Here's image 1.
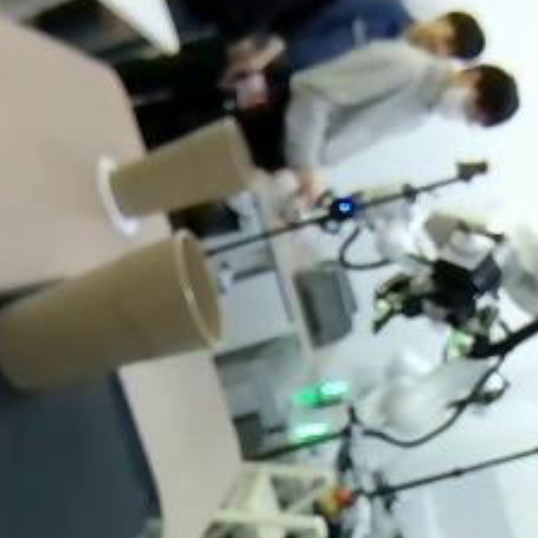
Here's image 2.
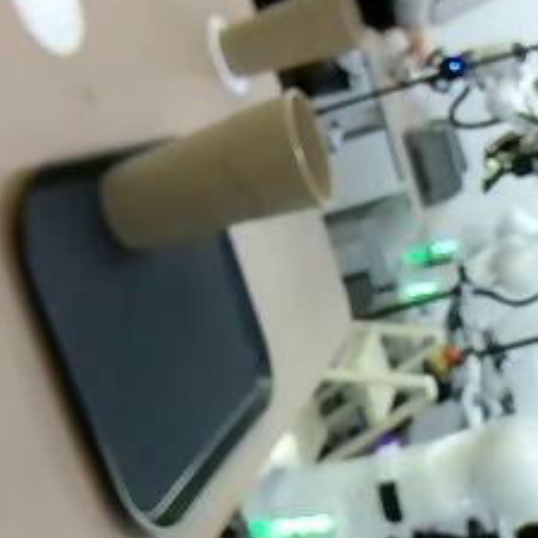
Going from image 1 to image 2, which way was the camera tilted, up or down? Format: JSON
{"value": "down"}
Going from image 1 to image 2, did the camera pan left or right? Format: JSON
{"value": "left"}
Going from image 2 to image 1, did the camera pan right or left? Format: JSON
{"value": "right"}
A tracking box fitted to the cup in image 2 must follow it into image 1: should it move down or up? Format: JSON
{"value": "down"}
